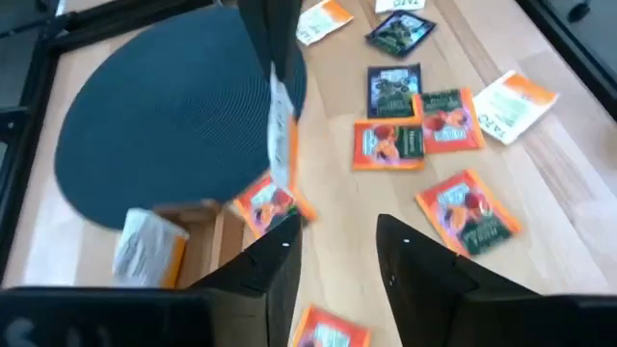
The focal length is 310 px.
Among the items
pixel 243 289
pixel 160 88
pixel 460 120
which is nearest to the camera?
pixel 243 289

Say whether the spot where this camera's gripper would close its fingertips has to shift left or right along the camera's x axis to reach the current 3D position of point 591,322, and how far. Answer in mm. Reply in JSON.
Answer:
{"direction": "right", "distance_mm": 22}

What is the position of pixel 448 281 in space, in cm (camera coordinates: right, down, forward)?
(2.8, 2.1, 6.2)

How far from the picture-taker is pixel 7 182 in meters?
0.431

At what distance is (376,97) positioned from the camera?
380 mm

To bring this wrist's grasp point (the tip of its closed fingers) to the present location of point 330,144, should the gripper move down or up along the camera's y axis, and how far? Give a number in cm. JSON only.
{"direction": "up", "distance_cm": 5.7}

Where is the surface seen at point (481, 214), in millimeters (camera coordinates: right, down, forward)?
(162, 36, 294)

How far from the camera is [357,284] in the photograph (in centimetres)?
29.5

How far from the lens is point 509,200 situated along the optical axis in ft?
0.982

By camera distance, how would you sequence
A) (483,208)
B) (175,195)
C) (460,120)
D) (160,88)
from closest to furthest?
(483,208)
(460,120)
(175,195)
(160,88)

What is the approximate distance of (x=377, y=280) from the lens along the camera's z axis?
29.3cm

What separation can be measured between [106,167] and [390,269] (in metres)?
0.449

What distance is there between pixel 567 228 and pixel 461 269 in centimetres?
29.1

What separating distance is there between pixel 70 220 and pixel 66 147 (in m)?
0.124

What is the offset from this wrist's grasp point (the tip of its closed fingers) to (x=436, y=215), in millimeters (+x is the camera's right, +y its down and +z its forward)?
(112, 19, 195)

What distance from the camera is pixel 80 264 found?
1.198 feet

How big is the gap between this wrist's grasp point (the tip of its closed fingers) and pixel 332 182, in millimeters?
238

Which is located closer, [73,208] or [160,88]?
[73,208]

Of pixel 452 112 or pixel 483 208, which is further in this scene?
pixel 452 112

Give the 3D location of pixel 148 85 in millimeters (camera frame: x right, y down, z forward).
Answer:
(-248, -139, 474)

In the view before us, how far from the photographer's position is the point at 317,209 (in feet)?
1.102

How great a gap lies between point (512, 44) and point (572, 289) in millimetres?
282

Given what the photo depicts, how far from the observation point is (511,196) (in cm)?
30.1

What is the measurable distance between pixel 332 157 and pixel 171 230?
188 mm

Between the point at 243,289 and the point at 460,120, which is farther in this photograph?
the point at 460,120

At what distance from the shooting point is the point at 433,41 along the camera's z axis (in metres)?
0.403

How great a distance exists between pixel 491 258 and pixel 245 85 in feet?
1.177
